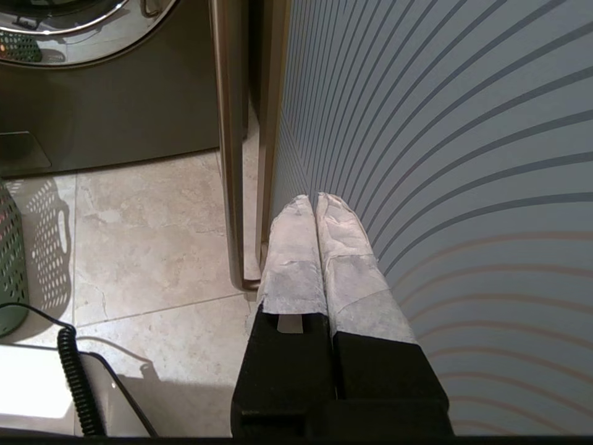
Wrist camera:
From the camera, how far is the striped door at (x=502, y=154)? 6.9 in
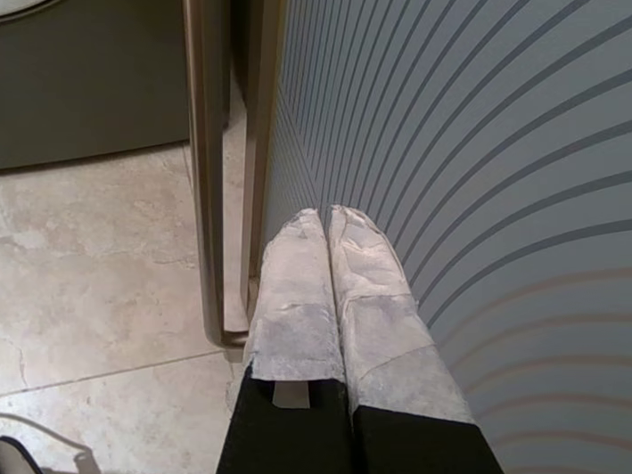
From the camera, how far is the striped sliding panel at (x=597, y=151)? 7.1 in
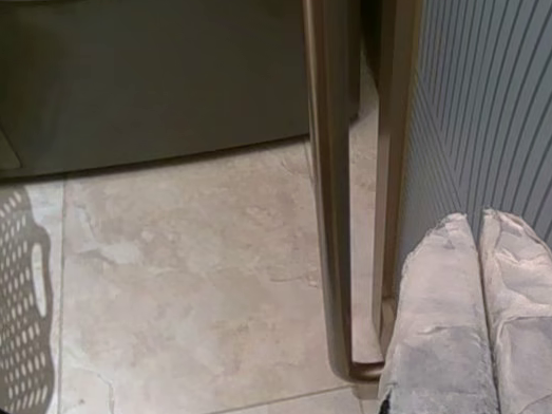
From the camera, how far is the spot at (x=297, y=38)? 33.7 in
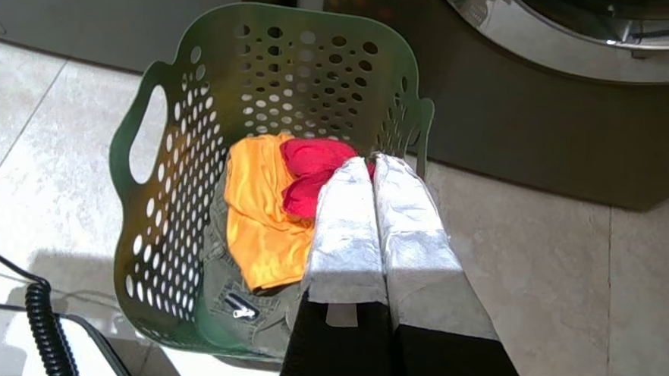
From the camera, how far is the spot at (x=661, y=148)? 26.3 in
